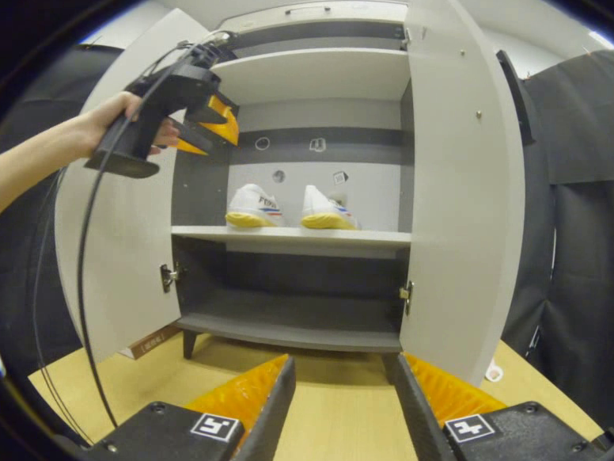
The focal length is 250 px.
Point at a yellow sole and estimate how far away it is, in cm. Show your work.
Position in the image: (321, 220)
Opposite edges: (301, 220), (348, 221)
Span in the image = √((348 − 301)² + (221 − 220)²) = 47 px
Actual span ≈ 7.8 cm
Depth = focal length × actual span ÷ span in the image = 250 × 7.8 ÷ 47 = 41.5 cm
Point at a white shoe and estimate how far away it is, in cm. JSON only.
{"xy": [255, 212], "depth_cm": 40.7}
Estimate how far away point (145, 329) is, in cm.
32.1
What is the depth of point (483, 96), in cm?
14.6
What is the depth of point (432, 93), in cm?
25.9
